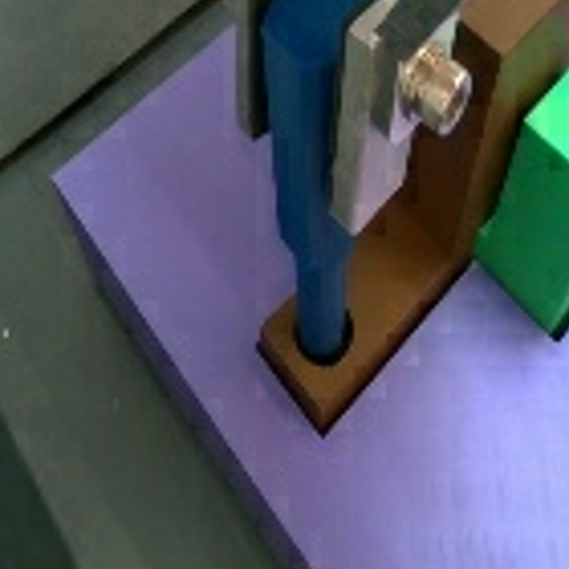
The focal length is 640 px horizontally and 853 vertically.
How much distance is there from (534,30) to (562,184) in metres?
0.036

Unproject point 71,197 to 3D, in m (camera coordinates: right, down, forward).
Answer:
(-0.083, -0.026, 0.246)

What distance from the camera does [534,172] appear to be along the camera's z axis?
0.186 meters

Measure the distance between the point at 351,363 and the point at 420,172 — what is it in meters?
0.051

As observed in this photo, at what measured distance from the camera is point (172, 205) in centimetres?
24.3

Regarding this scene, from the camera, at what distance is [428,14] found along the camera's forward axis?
0.355 feet

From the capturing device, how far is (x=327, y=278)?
177 millimetres

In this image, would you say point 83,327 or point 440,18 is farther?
point 83,327

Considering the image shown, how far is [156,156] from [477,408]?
140 mm

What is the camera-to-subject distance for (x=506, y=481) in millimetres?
195

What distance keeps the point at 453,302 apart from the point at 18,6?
241 millimetres

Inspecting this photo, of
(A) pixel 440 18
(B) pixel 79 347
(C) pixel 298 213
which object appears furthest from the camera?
(B) pixel 79 347

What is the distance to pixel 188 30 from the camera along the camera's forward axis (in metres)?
0.359

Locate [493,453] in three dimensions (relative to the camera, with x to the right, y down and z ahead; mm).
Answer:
(65, 39, 199)

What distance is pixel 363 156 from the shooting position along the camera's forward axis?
0.126 metres

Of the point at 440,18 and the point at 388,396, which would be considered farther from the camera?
the point at 388,396

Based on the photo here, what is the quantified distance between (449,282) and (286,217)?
8.4 centimetres

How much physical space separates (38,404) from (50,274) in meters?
0.050

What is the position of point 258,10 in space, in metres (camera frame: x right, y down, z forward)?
(-0.006, -0.043, 0.133)

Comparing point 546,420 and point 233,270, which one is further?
point 233,270

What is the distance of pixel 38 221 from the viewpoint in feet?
1.020

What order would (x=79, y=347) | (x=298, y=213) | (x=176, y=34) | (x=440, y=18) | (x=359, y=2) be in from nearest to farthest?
(x=440, y=18), (x=359, y=2), (x=298, y=213), (x=79, y=347), (x=176, y=34)

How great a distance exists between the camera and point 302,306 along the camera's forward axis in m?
0.190
